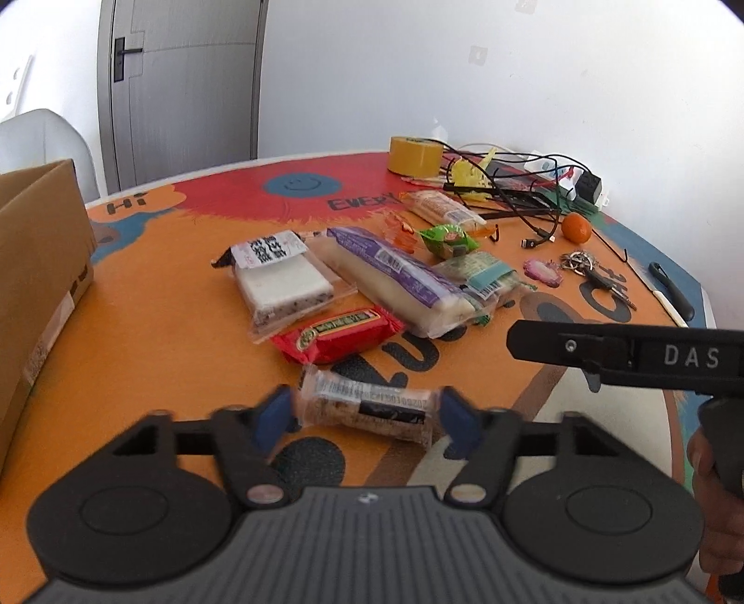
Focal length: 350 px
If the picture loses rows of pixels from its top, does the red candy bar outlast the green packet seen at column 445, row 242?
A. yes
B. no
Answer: A. yes
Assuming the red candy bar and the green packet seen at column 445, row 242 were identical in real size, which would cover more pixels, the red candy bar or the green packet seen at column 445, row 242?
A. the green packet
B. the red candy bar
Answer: B. the red candy bar
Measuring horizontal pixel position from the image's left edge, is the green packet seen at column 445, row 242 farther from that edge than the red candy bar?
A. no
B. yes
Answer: B. yes
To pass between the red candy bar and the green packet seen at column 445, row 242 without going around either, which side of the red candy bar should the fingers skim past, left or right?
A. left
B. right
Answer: B. right
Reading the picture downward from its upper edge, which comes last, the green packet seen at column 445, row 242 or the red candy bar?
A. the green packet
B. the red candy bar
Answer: B. the red candy bar
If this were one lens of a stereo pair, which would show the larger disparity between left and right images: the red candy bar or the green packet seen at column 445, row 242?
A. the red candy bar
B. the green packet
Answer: A. the red candy bar
